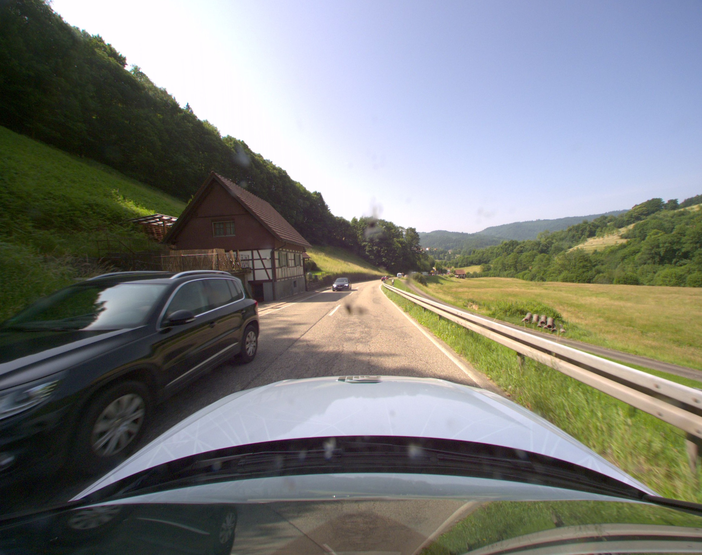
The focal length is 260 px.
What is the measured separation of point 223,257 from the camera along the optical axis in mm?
14559

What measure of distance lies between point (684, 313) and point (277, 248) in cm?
6654

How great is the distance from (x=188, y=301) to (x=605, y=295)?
106 m

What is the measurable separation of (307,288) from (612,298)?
290 feet

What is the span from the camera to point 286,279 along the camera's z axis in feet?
65.3

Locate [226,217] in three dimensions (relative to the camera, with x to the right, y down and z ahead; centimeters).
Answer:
(-836, -374, 1693)

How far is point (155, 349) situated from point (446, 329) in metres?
5.93

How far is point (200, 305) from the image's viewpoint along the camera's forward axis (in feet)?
12.9

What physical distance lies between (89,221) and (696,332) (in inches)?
2635

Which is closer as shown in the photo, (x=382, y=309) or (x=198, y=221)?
(x=382, y=309)

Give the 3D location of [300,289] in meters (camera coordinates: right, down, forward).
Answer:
(-4.97, 1.18, 23.60)

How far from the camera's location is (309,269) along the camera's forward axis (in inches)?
1731

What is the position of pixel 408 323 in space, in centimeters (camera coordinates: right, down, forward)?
(171, 152, 852)

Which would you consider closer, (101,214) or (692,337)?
(101,214)

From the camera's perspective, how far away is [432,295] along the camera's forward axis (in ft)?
199

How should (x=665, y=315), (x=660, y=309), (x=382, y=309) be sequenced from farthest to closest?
(x=660, y=309) > (x=665, y=315) > (x=382, y=309)

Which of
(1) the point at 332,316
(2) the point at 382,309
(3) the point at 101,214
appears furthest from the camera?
(3) the point at 101,214

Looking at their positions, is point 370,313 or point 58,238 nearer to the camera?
point 370,313

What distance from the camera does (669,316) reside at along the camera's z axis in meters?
43.7

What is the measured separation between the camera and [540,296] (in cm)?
7639

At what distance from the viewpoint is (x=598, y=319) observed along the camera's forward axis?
4639 centimetres

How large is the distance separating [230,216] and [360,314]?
38.2 ft

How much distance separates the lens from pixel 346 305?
47.0 ft
